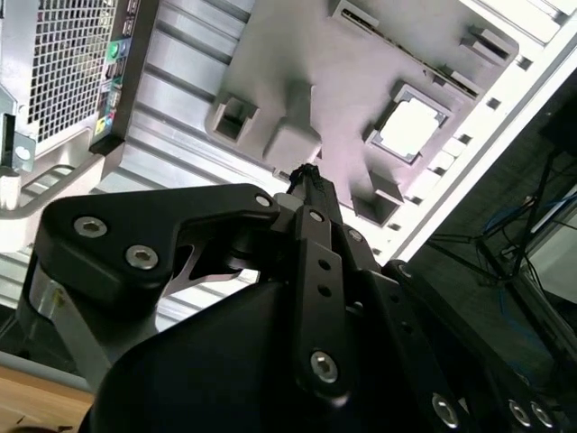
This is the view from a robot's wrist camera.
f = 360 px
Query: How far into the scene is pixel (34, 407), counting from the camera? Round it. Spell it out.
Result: eighty-five centimetres
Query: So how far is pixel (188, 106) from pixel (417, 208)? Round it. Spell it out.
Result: twenty-seven centimetres
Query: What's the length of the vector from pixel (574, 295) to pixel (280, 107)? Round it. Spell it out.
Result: one hundred fifty-seven centimetres
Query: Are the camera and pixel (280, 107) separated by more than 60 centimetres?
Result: no
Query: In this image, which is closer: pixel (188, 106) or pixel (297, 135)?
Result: pixel (297, 135)
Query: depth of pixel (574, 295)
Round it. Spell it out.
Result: one hundred thirty-six centimetres
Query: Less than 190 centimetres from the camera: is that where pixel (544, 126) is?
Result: yes
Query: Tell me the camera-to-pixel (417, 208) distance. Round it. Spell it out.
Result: forty centimetres
